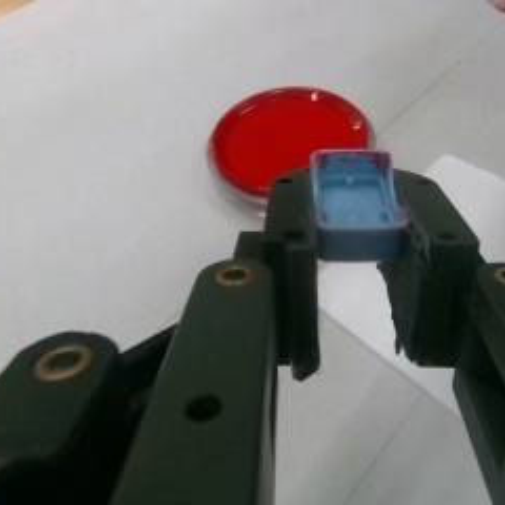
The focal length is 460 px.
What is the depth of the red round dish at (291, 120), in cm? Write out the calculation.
Real size: about 7.3 cm
Edges: (217, 165), (349, 103)
Size in pixels = sqrt((349 - 217)^2 + (165 - 103)^2) = 146 px
Depth = focal length * real size / size in pixels = 460 * 7.3 / 146 = 23.0 cm
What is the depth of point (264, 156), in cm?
21.4
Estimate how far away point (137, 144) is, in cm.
24.3
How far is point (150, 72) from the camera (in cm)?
28.2
